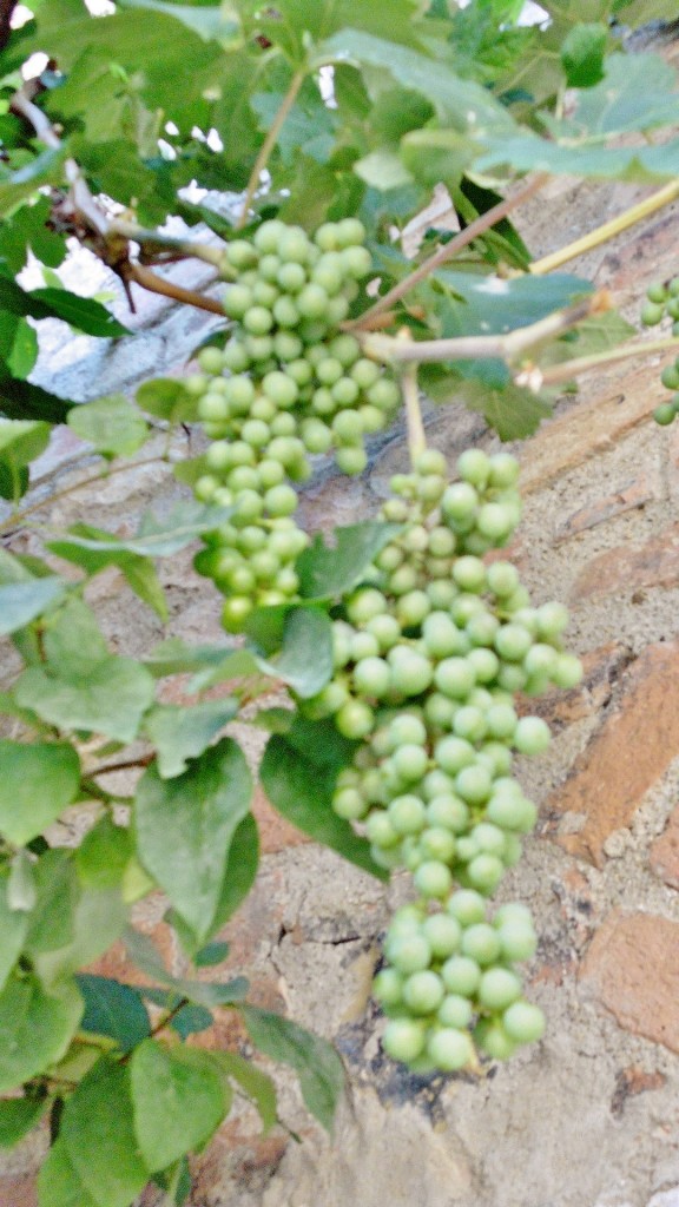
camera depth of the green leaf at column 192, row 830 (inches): 24.1
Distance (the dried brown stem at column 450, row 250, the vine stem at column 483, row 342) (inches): 2.6
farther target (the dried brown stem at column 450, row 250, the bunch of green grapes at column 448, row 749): dried brown stem
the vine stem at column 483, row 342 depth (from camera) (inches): 25.5
